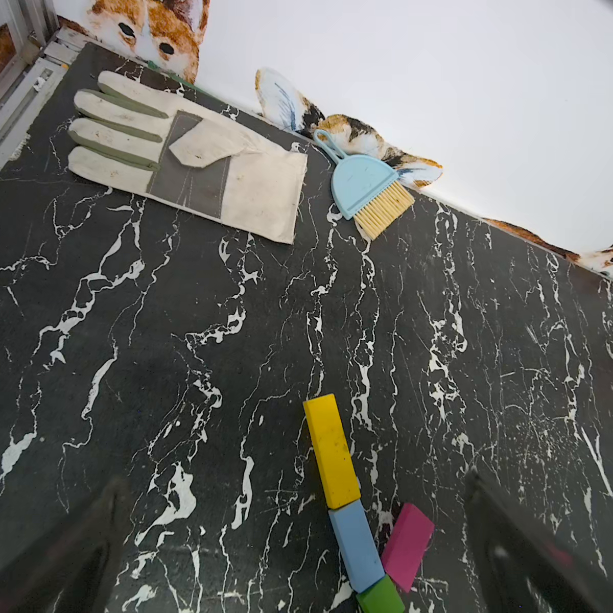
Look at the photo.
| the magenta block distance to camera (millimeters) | 313 |
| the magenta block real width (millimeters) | 35 |
